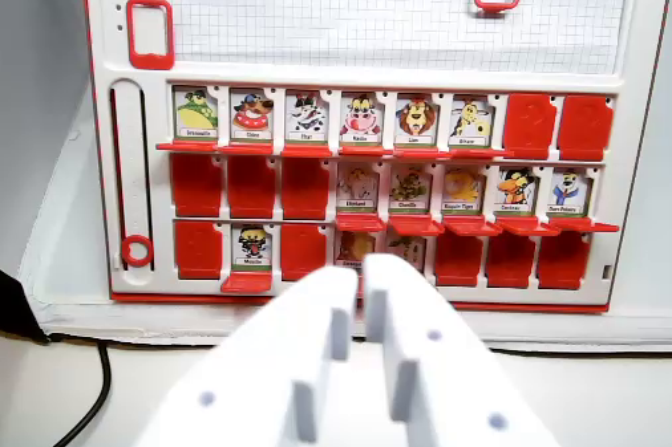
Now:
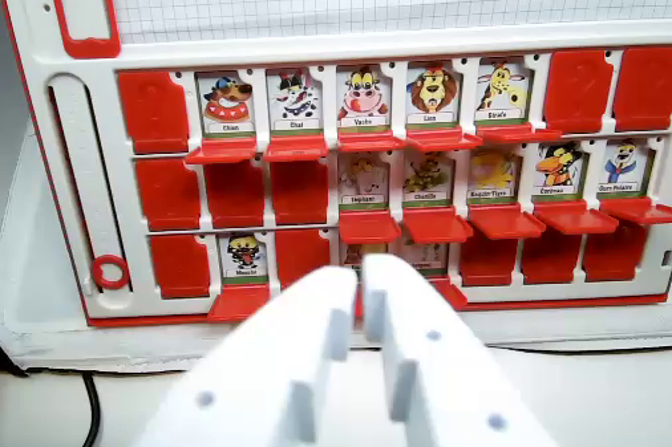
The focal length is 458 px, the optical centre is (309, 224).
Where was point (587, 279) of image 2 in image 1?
[540, 286]
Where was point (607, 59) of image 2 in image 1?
[552, 102]
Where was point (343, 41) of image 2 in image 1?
[348, 72]
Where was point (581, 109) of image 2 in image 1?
[532, 140]
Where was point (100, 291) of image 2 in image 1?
[125, 267]
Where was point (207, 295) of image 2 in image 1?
[218, 277]
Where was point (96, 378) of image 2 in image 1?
[110, 349]
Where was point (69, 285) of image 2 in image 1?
[96, 263]
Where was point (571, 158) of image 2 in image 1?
[526, 181]
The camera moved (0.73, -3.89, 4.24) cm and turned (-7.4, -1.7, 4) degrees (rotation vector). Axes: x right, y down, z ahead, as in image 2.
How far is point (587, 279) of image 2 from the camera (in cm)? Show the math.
Same point in image 1: (540, 286)
Lens distortion: small
Without the rotation = (540, 286) rotated by (7.4, 1.7, -4) degrees = (557, 210)
Parallax in y = 210 - 279 = -69 px
Pixels from centre = 210 - 224 = -14 px
Depth = (focal length × move down - pixels from centre × move ahead) / parallax = (458 × (-3.89) - (-14) × 4.24) / (-69) = (-1781.62 - (-59.36)) / (-69) = -1722.26 / (-69) = 25.0 cm
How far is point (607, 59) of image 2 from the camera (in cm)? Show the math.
Same point in image 1: (552, 102)
Lens distortion: small
Without the rotation = (552, 102) rotated by (7.4, 1.7, -4) degrees = (570, 15)
Parallax in y = 15 - 59 = -44 px
Pixels from centre = 15 - 224 = -209 px
Depth = (focal length × move down - pixels from centre × move ahead) / parallax = (458 × (-3.89) - (-209) × 4.24) / (-44) = (-1781.62 - (-886.16)) / (-44) = -895.46 / (-44) = 20.4 cm
